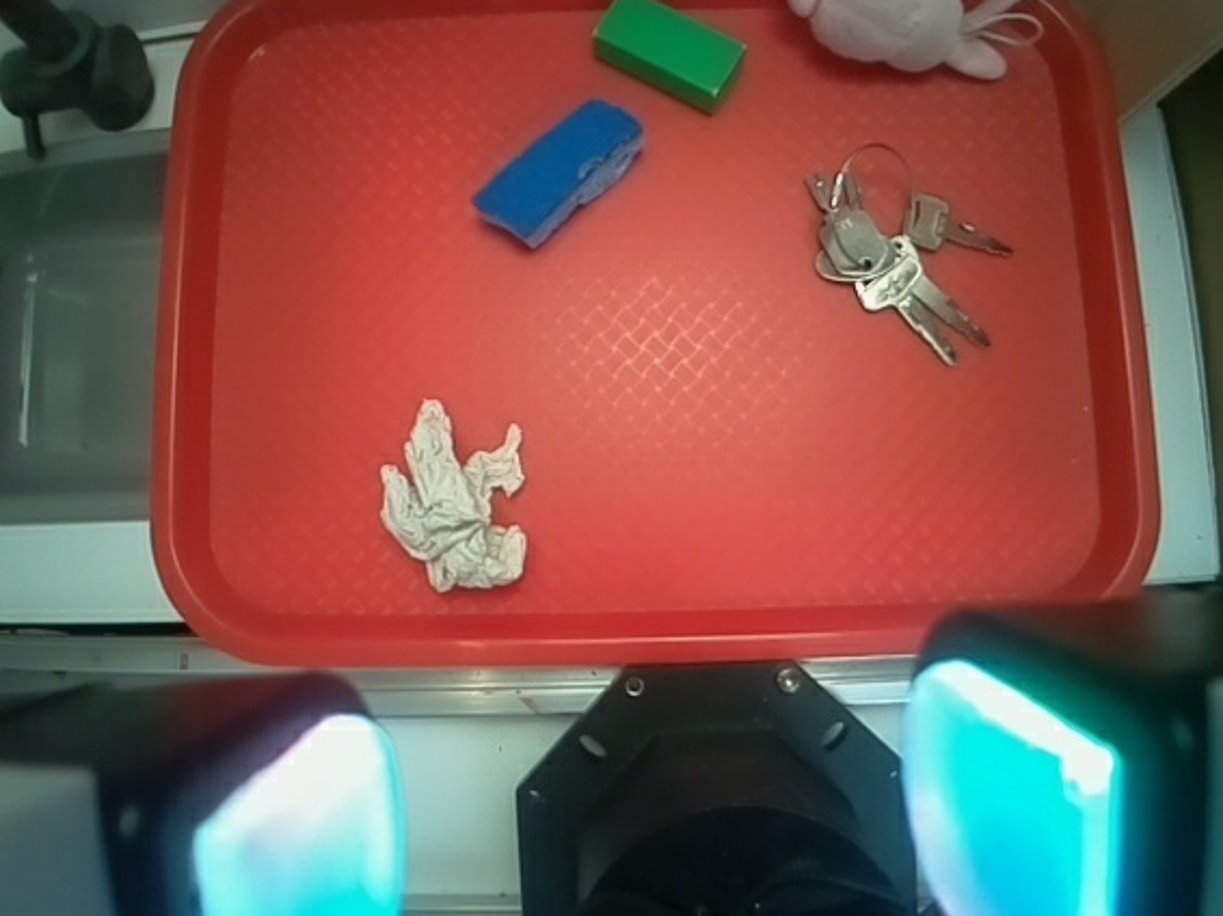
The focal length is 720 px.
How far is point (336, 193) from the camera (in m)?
0.302
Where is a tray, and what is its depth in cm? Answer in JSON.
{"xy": [651, 605], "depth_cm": 29.1}
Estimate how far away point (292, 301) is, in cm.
29.7
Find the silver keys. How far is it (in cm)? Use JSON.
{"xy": [891, 262], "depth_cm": 30.2}
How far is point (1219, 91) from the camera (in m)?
0.287
